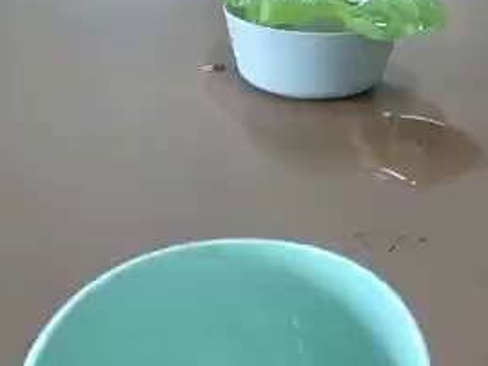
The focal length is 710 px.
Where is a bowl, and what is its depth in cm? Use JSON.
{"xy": [291, 64], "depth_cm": 42.8}
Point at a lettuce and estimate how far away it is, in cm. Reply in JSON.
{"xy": [314, 0], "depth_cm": 41.5}
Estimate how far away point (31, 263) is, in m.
0.285
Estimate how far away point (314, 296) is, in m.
0.137
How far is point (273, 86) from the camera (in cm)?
44.5
